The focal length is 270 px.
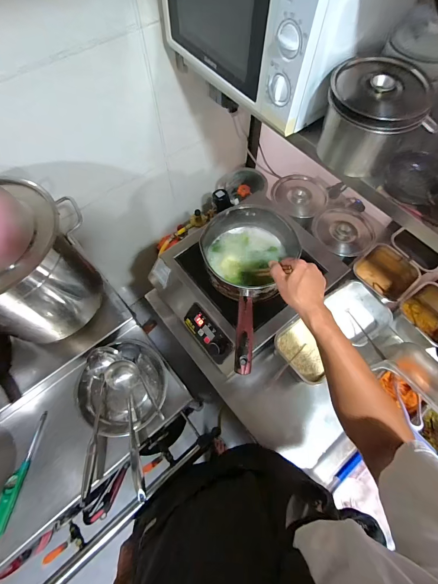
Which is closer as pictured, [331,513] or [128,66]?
[331,513]

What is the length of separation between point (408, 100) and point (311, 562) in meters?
0.679

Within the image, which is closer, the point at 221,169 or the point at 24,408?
the point at 24,408

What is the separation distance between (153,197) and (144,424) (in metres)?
0.852

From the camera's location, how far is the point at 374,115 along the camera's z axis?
507 millimetres

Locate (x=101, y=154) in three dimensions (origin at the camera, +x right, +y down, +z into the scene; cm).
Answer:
(-37.8, -44.2, 88.3)

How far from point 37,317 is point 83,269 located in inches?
6.40

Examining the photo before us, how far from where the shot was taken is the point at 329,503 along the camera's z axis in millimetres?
449

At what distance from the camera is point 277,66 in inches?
20.22

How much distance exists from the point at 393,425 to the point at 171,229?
1.168 metres

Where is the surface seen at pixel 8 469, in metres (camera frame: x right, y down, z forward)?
(-0.545, 0.461, 0.713)

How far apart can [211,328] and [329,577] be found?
0.502 m

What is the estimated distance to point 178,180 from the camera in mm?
1149

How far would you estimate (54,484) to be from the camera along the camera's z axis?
2.302 ft

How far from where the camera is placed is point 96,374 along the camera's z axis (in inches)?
29.73

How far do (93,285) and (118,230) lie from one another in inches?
16.81

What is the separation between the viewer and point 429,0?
536mm

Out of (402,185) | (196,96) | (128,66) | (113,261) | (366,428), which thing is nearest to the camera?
(366,428)

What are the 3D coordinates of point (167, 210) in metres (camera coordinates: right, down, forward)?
(-0.231, -0.368, 1.240)

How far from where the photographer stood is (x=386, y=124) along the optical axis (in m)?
0.503

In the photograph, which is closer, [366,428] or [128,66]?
[366,428]

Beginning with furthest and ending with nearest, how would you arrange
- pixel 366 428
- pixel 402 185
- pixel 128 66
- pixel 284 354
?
pixel 128 66, pixel 284 354, pixel 402 185, pixel 366 428

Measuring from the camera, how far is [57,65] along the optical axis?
28.11 inches
